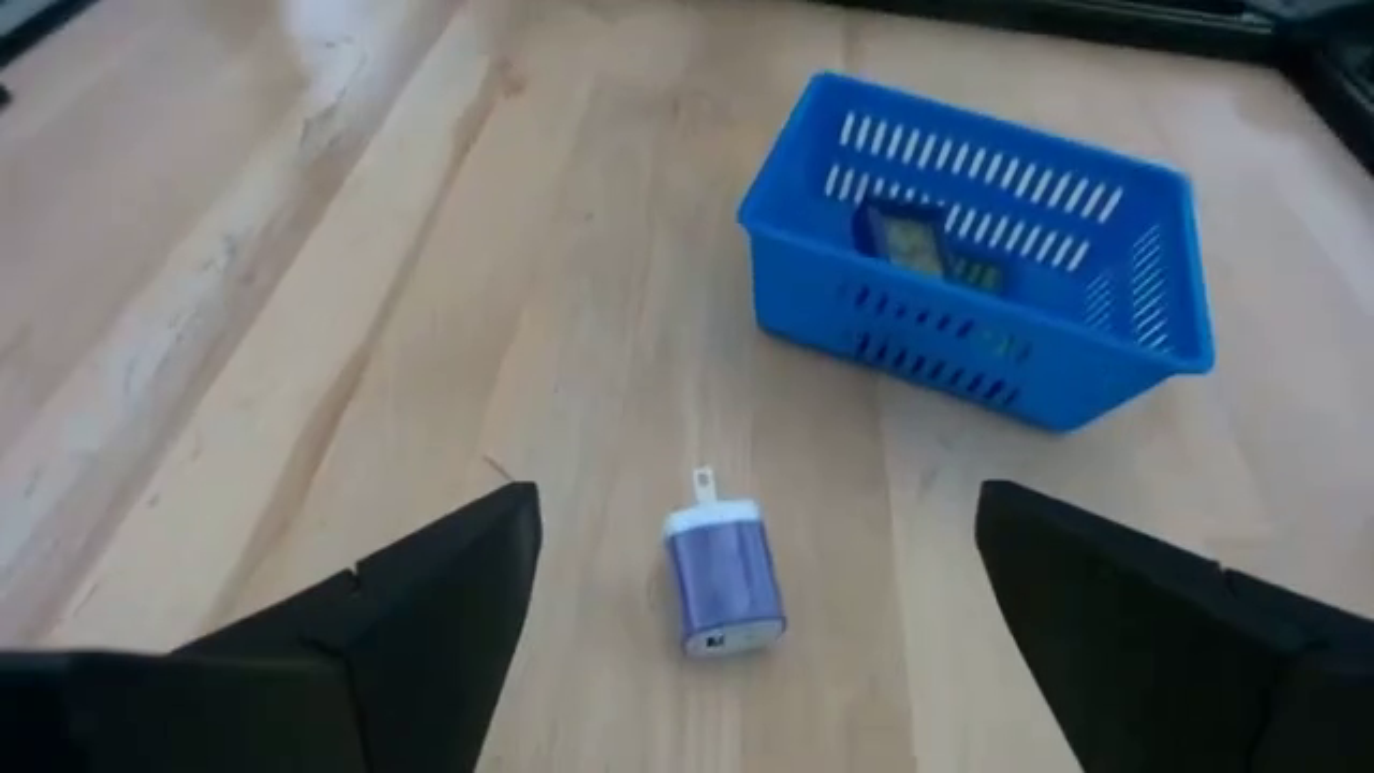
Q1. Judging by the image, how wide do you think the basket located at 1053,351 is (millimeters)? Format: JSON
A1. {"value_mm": 149}

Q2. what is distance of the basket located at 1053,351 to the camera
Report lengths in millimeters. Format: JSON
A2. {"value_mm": 218}

